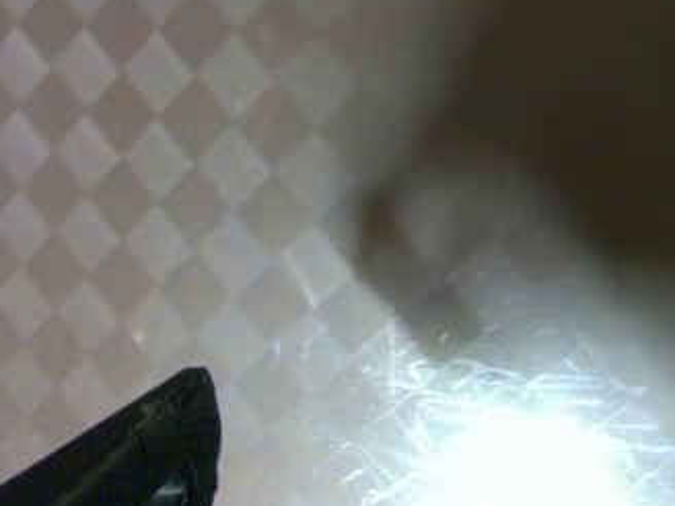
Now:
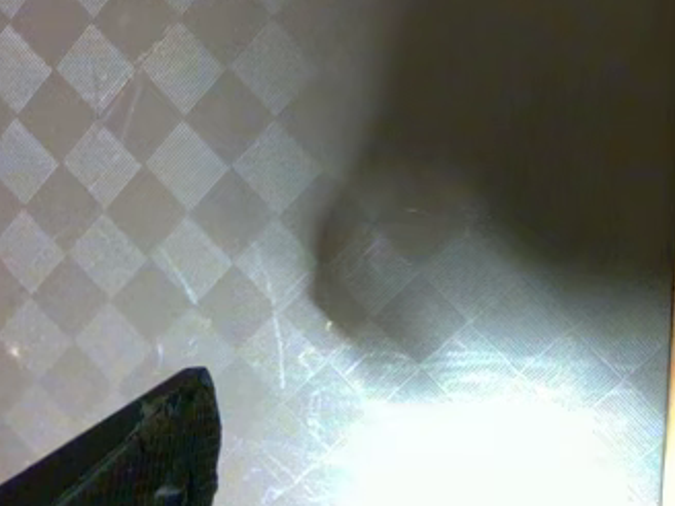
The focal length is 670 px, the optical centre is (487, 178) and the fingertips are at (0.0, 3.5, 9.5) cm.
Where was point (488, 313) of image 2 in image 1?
[603, 339]
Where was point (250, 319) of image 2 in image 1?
[365, 326]
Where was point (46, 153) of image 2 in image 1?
[181, 153]
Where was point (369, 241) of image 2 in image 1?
[492, 260]
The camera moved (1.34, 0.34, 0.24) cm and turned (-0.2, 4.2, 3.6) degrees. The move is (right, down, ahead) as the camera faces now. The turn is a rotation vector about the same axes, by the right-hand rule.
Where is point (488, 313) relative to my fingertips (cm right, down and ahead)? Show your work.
Same point in image 1: (603, 339)
Lens distortion: small
Without the rotation = (603, 339) rotated by (0.2, -4.2, -3.6) degrees = (563, 329)
Disparity in x = 563 - 488 = 75 px
Pixels from centre = 563 - 487 = 76 px
Depth = (focal length × move right - pixels from centre × move ahead) / disparity = (670 × 1.34 - 76 × 0.24) / 75 = (897.8 - 18.24) / 75 = 879.56 / 75 = 11.7 cm
Right of the camera = (x - centre x) × depth / focal length = (488 - 487) × 11.7 / 670 = 0.0 cm
Down from the camera = (y - centre y) × depth / focal length = (313 - 178) × 11.7 / 670 = 2.4 cm
Offset = (right, down, depth) - fingertips = (0.0, 2.4, 11.7) - (0.0, 3.5, 9.5) = (0.0, -1.1, 2.2) cm
Between the fingers? no
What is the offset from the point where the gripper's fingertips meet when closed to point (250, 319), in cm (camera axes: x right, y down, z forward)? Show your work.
Same point in image 1: (365, 326)
Lens distortion: small
Without the rotation = (365, 326) rotated by (0.2, -4.2, -3.6) degrees = (323, 335)
Disparity in x = 323 - 250 = 73 px
Pixels from centre = 323 - 487 = -164 px
Depth = (focal length × move right - pixels from centre × move ahead) / disparity = (670 × 1.34 - (-164) × 0.24) / 73 = (897.8 - (-39.36)) / 73 = 937.16 / 73 = 12.8 cm
Right of the camera = (x - centre x) × depth / focal length = (250 - 487) × 12.8 / 670 = -4.5 cm
Down from the camera = (y - centre y) × depth / focal length = (319 - 178) × 12.8 / 670 = 2.7 cm
Offset = (right, down, depth) - fingertips = (-4.5, 2.7, 12.8) - (0.0, 3.5, 9.5) = (-4.5, -0.8, 3.3) cm
Between the fingers? no
